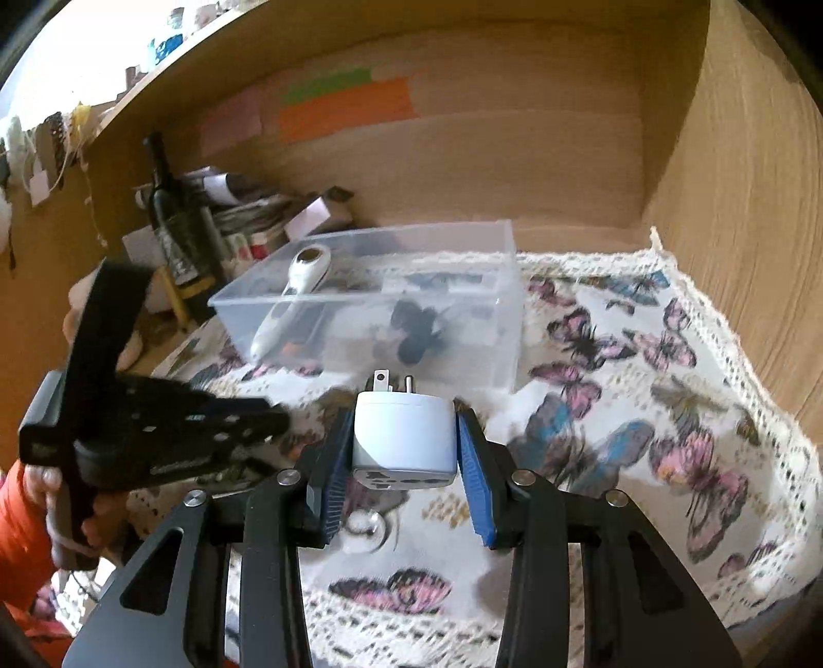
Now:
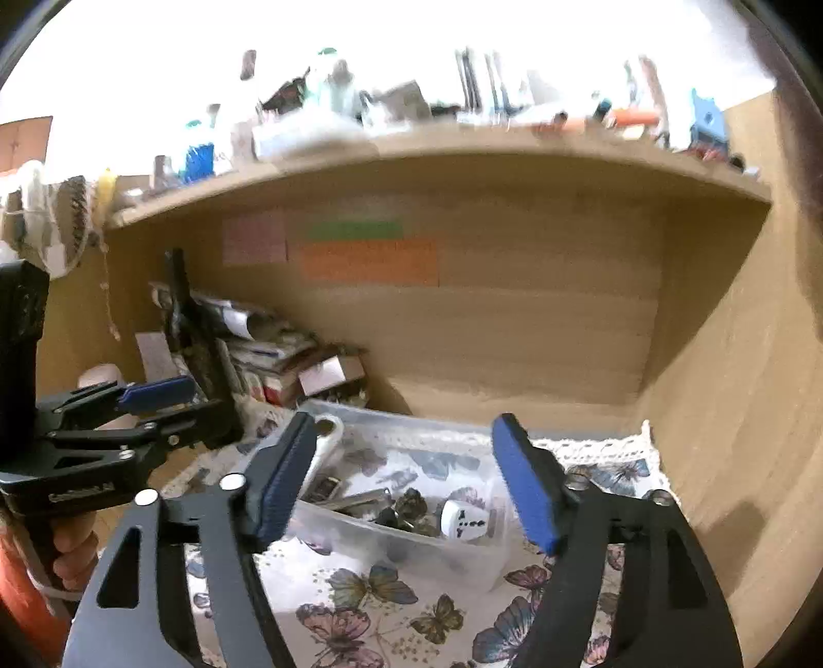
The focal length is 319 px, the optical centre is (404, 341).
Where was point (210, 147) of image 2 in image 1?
[177, 37]
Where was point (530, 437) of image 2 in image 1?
[534, 255]
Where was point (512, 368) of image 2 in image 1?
[503, 188]
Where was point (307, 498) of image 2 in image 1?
[296, 326]
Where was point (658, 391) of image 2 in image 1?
[661, 203]
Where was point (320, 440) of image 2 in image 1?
[306, 265]
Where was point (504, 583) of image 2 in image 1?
[529, 380]
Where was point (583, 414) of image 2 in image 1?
[587, 238]
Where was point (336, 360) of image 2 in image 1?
[320, 201]
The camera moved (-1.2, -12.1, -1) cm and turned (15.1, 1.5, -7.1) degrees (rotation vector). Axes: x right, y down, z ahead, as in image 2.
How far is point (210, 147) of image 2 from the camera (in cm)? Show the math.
Match in image 1: (177, 37)
Lens distortion: too large to triangulate
Depth ≈ 24.9 cm
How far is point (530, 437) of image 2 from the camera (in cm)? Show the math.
Match in image 1: (534, 255)
Lens distortion: too large to triangulate
Depth ≈ 40.1 cm
